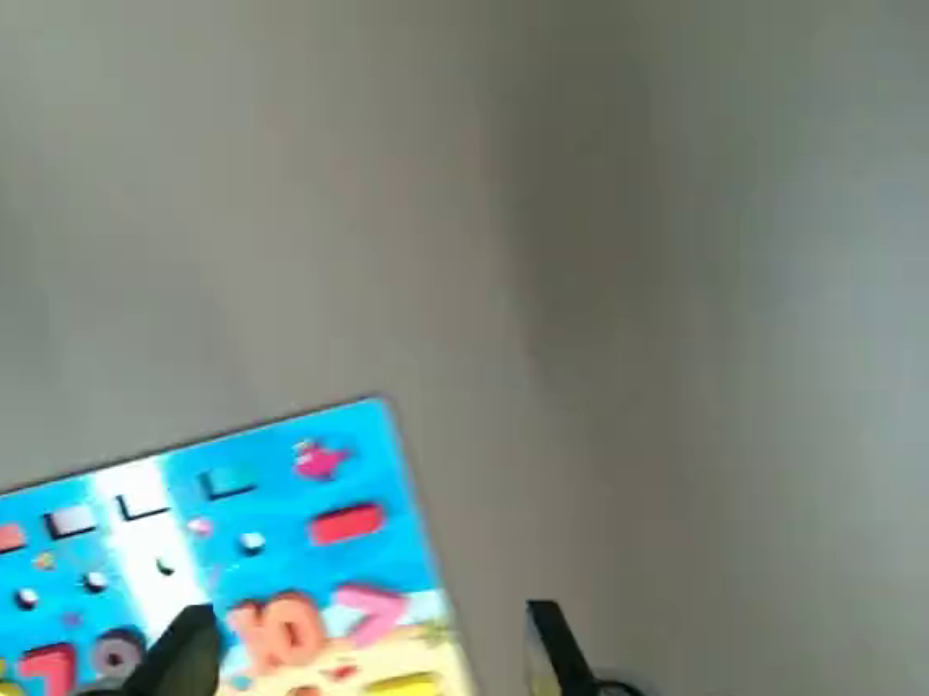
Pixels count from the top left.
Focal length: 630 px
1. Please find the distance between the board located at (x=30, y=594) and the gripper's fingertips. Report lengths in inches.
Around 9.9 inches, I'd say.
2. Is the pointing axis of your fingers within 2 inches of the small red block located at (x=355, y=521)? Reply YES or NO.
YES.
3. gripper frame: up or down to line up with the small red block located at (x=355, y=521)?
Go down.
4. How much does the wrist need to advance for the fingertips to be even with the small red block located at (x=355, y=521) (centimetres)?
14.5 centimetres forward.
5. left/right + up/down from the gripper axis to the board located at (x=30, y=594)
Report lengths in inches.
It's 7.3 inches left and 2.6 inches down.
